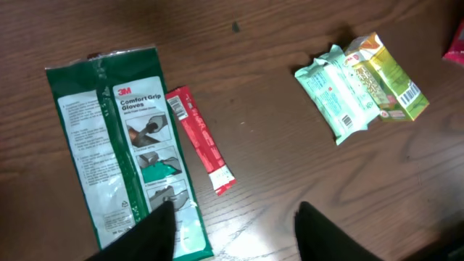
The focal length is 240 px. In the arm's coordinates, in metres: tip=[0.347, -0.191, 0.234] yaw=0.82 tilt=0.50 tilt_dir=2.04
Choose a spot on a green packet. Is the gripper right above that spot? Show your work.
Green packet: at (109, 88)
Spot straight below the gripper: (201, 157)
Error right in the picture ~ -0.120 m
Error up in the picture ~ 0.090 m
Picture right, in the arm's axes = (cos(yaw), sin(yaw)) = (cos(0.82), sin(0.82)) = (0.682, 0.731)
Picture up, in the arm's axes = (-sin(yaw), cos(yaw)) = (-0.731, 0.682)
Move = error right * picture right + error up * picture up = -0.120 * (0.682, 0.731) + 0.090 * (-0.731, 0.682) = (-0.148, -0.026) m
Goal = tip + move = (0.347, -0.191) + (-0.148, -0.026) = (0.199, -0.217) m
Length of the move = sqrt((-0.148)**2 + (-0.026)**2) = 0.150 m
Lined up (within 0.02 m)? 0.150 >= 0.02, so no
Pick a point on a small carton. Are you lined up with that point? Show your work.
Small carton: at (399, 97)
Spot straight below the gripper: (201, 157)
Error right in the picture ~ 0.265 m
Error up in the picture ~ 0.085 m
Picture right, in the arm's axes = (cos(yaw), sin(yaw)) = (cos(0.82), sin(0.82)) = (0.682, 0.731)
Picture up, in the arm's axes = (-sin(yaw), cos(yaw)) = (-0.731, 0.682)
Move = error right * picture right + error up * picture up = 0.265 * (0.682, 0.731) + 0.085 * (-0.731, 0.682) = (0.119, 0.252) m
Goal = tip + move = (0.347, -0.191) + (0.119, 0.252) = (0.466, 0.061) m
Length of the move = sqrt(0.119**2 + 0.252**2) = 0.279 m
Lined up (within 0.02 m)? 0.279 >= 0.02, so no
